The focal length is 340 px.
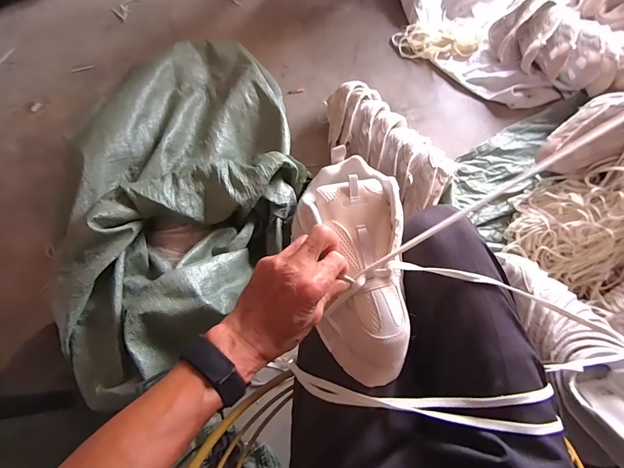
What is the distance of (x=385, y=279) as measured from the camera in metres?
0.38

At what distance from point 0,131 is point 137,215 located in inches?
29.12

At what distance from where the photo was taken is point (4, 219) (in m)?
0.98

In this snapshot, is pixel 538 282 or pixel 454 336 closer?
pixel 454 336

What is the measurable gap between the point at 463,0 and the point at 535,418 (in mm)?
1290

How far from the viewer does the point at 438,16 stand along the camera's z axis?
3.831 ft

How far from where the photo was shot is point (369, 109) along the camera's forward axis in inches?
35.06

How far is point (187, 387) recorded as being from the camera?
266 millimetres

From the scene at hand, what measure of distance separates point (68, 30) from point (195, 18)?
1.448 feet

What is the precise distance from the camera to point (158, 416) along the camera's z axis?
0.24 metres

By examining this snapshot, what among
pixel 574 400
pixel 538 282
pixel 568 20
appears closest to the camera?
pixel 574 400

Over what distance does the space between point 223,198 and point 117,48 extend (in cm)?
85.5

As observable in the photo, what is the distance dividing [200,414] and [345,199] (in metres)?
0.25

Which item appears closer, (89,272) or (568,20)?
(89,272)

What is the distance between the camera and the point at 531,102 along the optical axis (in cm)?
107.8

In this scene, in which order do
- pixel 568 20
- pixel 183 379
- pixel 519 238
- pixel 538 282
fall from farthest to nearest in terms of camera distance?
pixel 568 20, pixel 519 238, pixel 538 282, pixel 183 379

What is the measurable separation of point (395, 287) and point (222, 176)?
1.589 ft

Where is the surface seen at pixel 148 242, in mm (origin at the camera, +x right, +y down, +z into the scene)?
(-361, 19, 756)

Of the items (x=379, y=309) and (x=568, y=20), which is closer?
(x=379, y=309)

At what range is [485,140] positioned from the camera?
1.02 meters

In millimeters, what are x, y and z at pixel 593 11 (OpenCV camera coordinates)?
(943, -746, 1146)

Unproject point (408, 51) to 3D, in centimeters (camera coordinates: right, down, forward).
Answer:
(32.4, -61.1, 114.4)

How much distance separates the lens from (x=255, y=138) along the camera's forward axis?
0.90 meters
